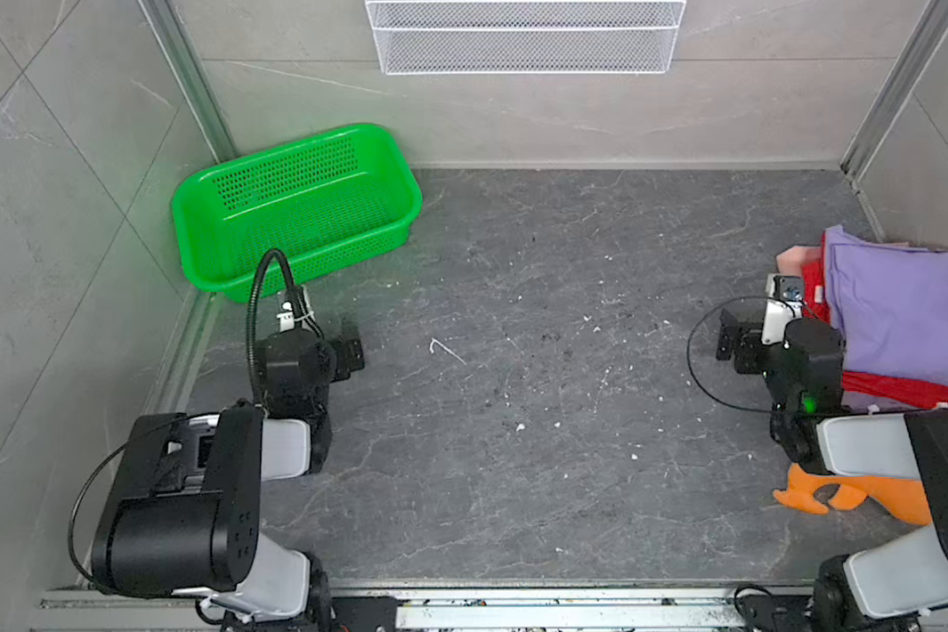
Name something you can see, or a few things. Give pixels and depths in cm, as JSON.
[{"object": "white wire mesh shelf", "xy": [627, 30], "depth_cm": 100.5}]
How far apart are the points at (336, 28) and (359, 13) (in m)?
0.184
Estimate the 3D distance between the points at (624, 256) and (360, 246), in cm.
43.8
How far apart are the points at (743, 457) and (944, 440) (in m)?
0.427
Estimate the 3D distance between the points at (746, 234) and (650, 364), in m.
0.323
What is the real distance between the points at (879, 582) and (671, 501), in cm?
27.5
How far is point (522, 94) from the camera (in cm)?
114.0
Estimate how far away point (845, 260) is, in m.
0.939
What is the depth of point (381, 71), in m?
0.955
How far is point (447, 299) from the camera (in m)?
1.042
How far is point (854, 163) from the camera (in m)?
1.243
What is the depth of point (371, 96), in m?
1.140
